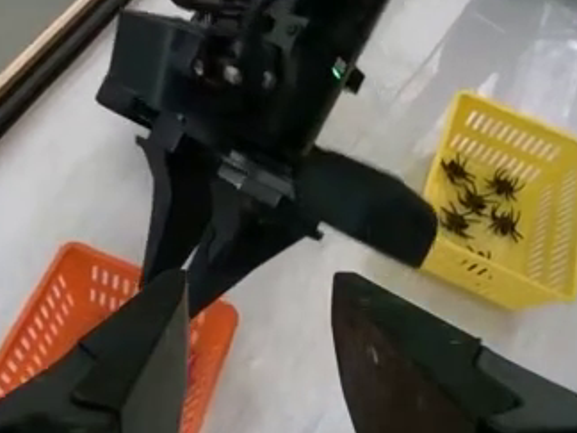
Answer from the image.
Straight-line range from the fingertips to the black spider seen at column 503, row 218: 418 mm.
With the gripper as reference, the yellow basket seen at column 483, row 262 sits to the right.
Relative to the gripper, the orange basket seen at column 88, row 285 is on the left.
The approach-axis offset between the TCP and the orange basket seen at column 88, row 285 is 228 mm.
